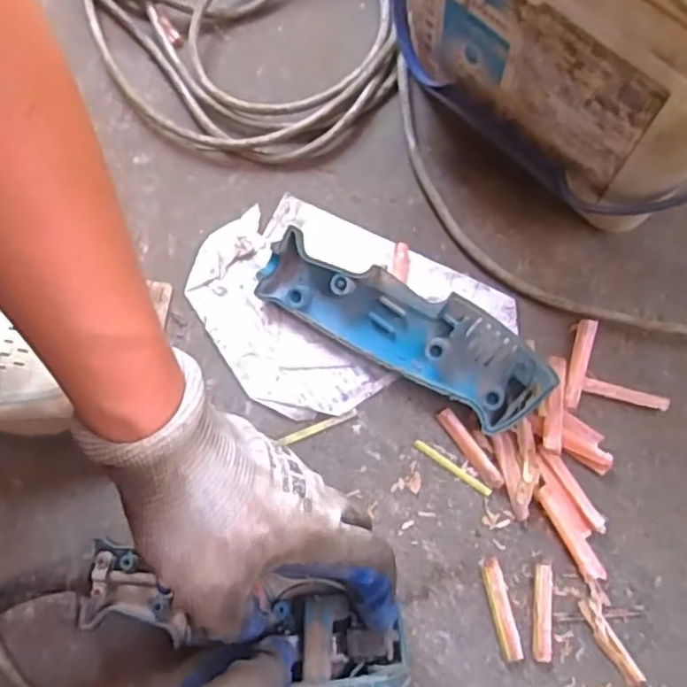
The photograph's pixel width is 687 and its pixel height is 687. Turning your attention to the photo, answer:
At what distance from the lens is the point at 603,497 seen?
0.383m

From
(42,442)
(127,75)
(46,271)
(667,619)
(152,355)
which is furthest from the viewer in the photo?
(127,75)

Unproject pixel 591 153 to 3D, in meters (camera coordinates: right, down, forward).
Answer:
(0.135, -0.103, 0.358)

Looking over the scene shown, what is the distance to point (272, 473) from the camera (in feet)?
0.956

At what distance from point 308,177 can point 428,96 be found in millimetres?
97

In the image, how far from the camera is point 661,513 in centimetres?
37.9

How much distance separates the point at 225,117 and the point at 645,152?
0.266 m

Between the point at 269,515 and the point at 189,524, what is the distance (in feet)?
0.110

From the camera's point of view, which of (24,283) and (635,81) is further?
(635,81)

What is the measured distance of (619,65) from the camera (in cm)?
29.3

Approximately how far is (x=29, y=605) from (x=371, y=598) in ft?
0.702

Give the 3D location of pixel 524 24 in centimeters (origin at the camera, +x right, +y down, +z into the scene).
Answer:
(8.7, -15.4, 31.8)

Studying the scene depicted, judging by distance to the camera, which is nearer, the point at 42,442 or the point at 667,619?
the point at 667,619

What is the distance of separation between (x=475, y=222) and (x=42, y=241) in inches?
10.97

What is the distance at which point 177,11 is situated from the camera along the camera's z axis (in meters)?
0.470

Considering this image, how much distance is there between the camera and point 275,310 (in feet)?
1.380

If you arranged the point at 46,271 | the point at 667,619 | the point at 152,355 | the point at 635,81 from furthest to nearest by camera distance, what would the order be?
the point at 667,619 > the point at 635,81 > the point at 152,355 > the point at 46,271

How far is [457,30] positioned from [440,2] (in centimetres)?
1.8

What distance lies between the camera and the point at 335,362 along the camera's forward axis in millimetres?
410

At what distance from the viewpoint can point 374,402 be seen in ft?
1.326

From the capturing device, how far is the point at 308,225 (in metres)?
0.435

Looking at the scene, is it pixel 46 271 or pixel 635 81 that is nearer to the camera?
pixel 46 271

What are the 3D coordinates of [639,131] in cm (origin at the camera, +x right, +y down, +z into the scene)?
(14.2, -10.2, 31.7)
